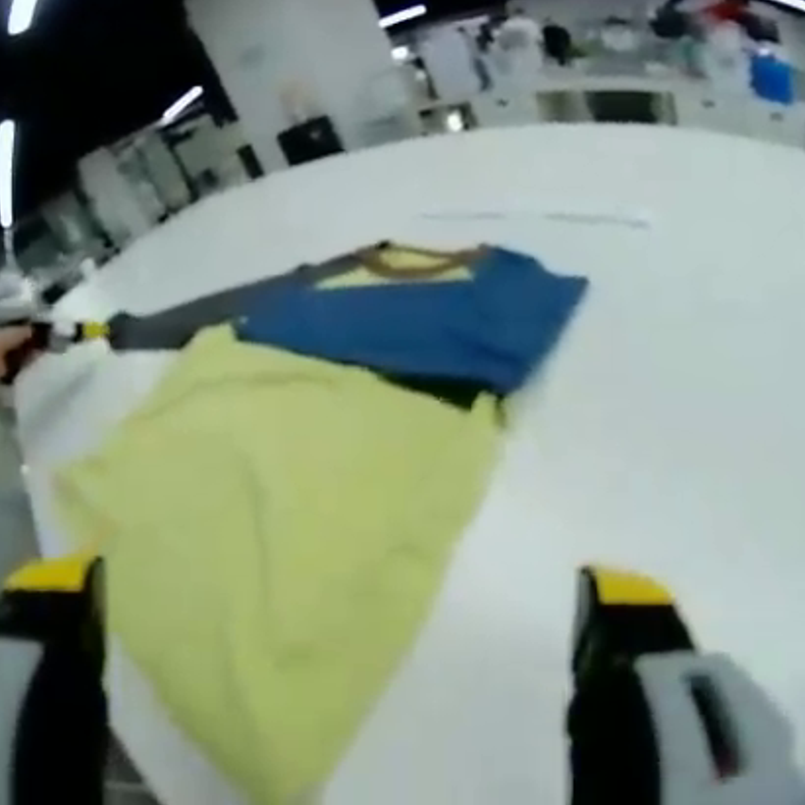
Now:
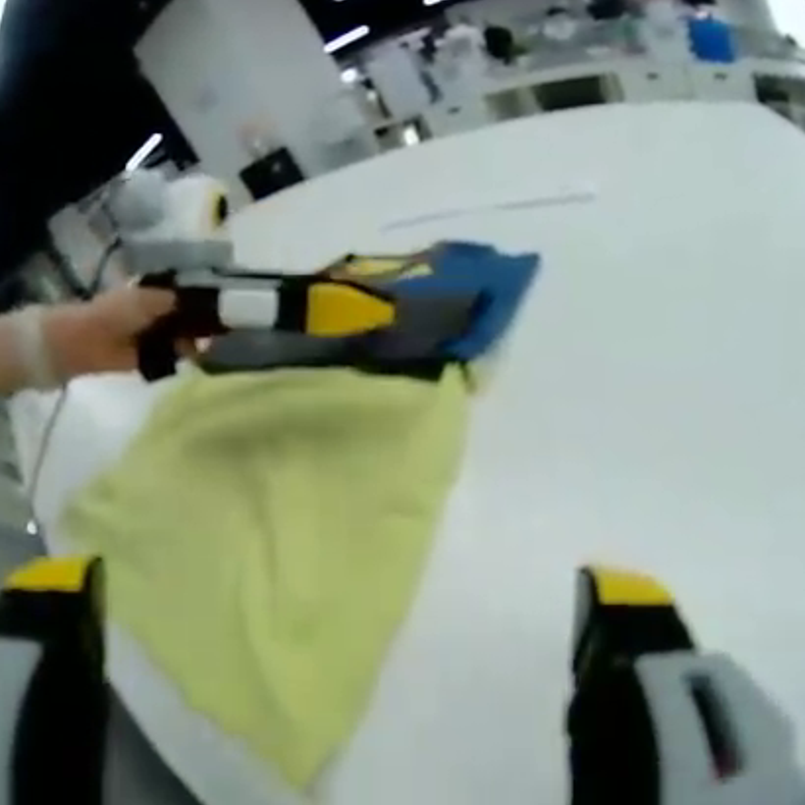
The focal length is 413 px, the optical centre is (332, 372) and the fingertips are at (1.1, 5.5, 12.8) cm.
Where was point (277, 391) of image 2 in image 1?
[294, 385]
